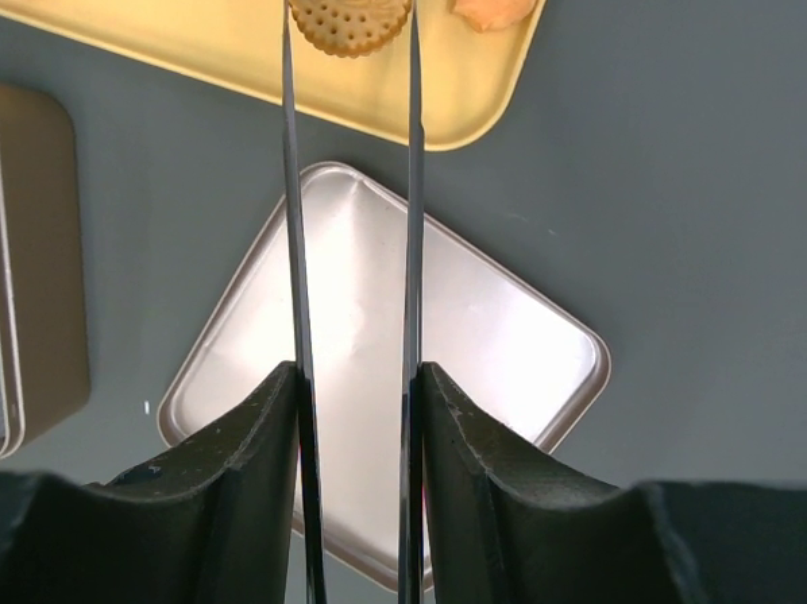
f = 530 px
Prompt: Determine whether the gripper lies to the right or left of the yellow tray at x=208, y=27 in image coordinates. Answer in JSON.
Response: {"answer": "right"}

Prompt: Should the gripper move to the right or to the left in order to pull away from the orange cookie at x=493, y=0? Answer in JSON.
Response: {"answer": "left"}

